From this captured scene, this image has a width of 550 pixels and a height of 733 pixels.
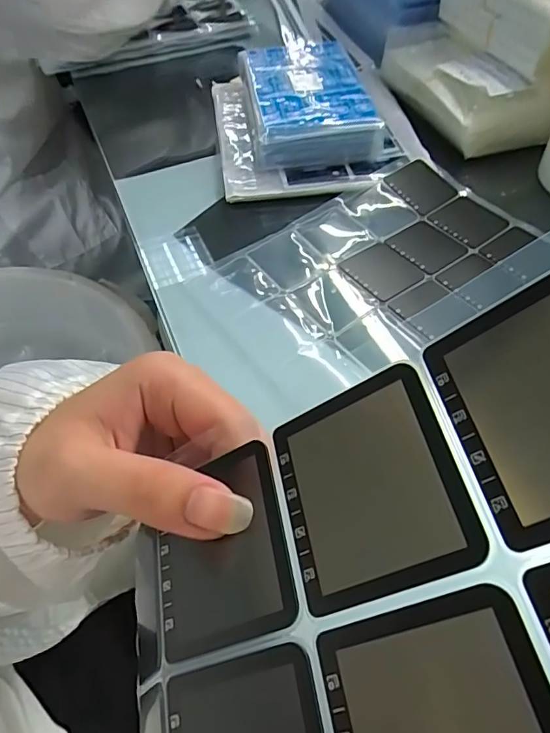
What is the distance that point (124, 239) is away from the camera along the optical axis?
86.6 cm

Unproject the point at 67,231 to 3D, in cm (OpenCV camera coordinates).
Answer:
(-35.3, -23.0, 83.6)

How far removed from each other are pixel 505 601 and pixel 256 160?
0.448 metres

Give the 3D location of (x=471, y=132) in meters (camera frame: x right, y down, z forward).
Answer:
(0.190, -0.226, 0.476)

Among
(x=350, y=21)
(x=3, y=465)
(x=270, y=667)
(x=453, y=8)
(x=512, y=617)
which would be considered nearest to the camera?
(x=512, y=617)

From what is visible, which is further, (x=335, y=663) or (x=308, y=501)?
(x=308, y=501)

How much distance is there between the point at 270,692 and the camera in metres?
0.126

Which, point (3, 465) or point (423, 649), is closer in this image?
point (423, 649)

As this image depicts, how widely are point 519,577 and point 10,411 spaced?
0.175 metres

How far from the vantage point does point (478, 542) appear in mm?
110

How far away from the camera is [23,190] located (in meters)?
0.818

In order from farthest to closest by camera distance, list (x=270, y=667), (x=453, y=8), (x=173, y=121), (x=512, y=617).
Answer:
(x=173, y=121), (x=453, y=8), (x=270, y=667), (x=512, y=617)

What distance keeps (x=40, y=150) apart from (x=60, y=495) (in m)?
0.838

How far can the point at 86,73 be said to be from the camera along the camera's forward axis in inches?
26.42

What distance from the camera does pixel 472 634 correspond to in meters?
0.104

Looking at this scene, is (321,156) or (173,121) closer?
(321,156)

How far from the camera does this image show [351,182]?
47.0 centimetres

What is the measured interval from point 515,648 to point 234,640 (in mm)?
74

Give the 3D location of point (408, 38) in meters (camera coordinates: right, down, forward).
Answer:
(0.155, -0.382, 0.575)

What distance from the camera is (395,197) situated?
465 mm

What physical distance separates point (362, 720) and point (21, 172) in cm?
94.7

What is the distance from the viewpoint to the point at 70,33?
605 mm

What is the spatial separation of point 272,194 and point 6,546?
381mm
